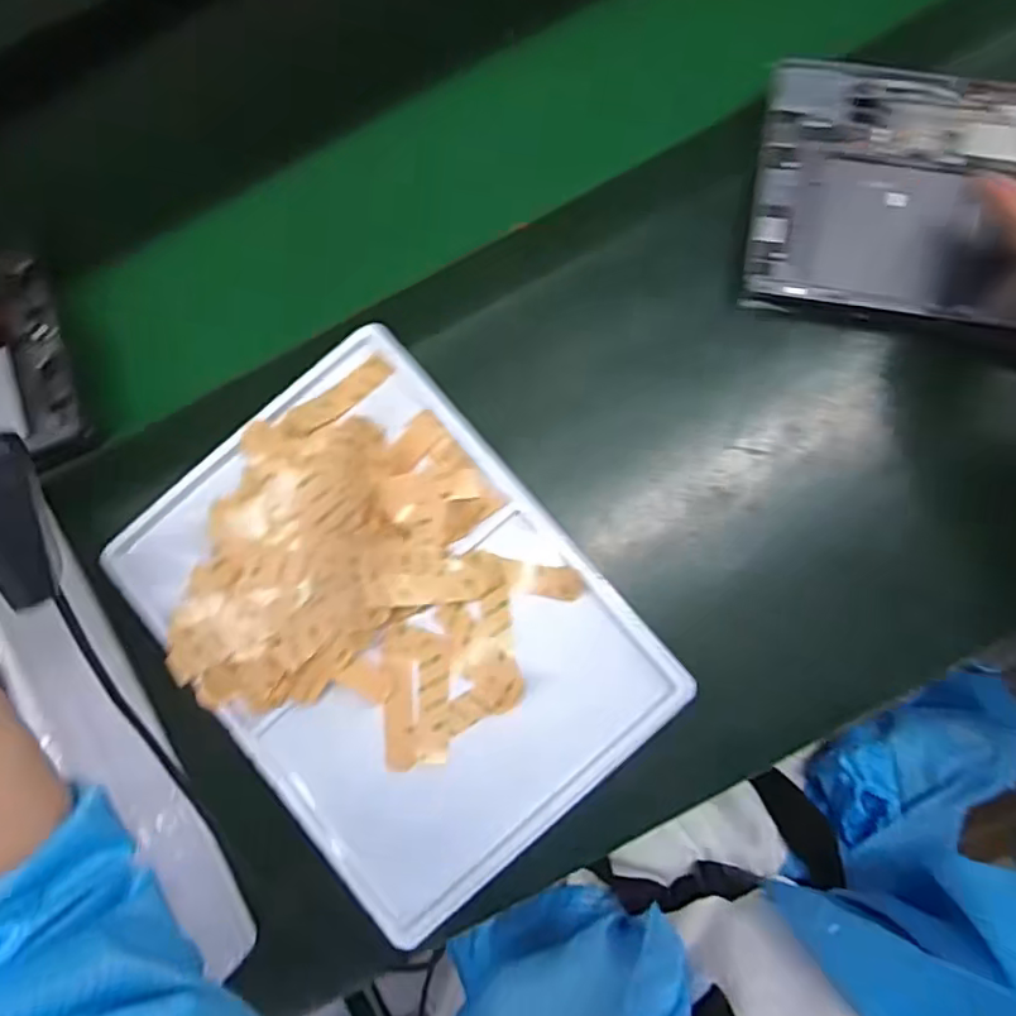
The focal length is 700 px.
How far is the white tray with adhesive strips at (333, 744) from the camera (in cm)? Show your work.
Opposite edges: (223, 442), (557, 823)
True span ≈ 32.6 cm
Apparent span = √((557 - 223)² + (823 - 442)²) = 507 px
Distance from the camera = focal length · true span / apparent span = 700 · 32.6 / 507 = 45.0 cm
